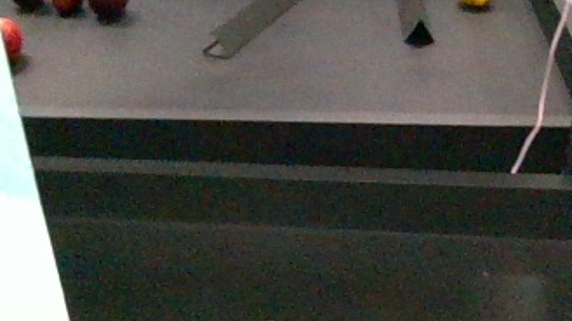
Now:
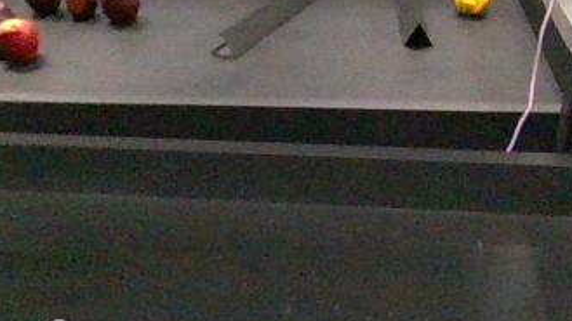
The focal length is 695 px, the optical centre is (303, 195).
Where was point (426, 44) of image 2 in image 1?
[428, 41]
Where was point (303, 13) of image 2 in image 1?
[299, 4]
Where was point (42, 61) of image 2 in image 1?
[26, 63]
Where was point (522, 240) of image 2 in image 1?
[530, 268]
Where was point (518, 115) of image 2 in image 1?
[528, 129]
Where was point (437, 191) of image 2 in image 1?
[440, 215]
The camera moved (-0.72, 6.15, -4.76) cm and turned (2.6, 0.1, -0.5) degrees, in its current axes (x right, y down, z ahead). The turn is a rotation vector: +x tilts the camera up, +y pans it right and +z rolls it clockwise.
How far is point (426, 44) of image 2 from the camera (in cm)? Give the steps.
Match in image 1: (428, 41)
Lens distortion: small
Corrected for the turn = (428, 41) rotated by (-2.6, -0.1, 0.5) degrees = (427, 75)
Shift in y = 75 − 44 = 31 px
Pixels from centre = 75 − 195 = -120 px
Depth = (focal length × move down − pixels from centre × move ahead) ÷ shift = (695 × 6.15 − (-120) × (-4.76)) ÷ 31 = (4274.25 − 571.2) ÷ 31 = 3703.05 ÷ 31 = 119.5 cm
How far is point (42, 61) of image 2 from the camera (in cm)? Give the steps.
Match in image 1: (26, 63)
Lens distortion: small
Corrected for the turn = (26, 63) rotated by (-2.6, -0.1, 0.5) degrees = (28, 93)
Shift in y = 93 − 61 = 32 px
Pixels from centre = 93 − 195 = -102 px
Depth = (focal length × move down − pixels from centre × move ahead) ÷ shift = (695 × 6.15 − (-102) × (-4.76)) ÷ 32 = (4274.25 − 485.52) ÷ 32 = 3788.73 ÷ 32 = 118.4 cm
